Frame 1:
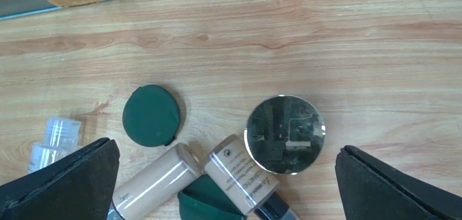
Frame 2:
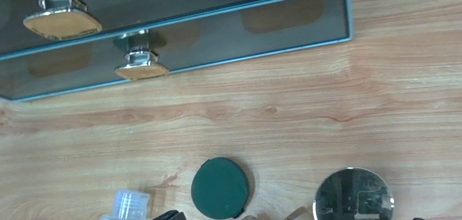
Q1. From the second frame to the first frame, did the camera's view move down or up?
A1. down

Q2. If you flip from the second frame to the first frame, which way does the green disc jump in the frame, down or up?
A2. up

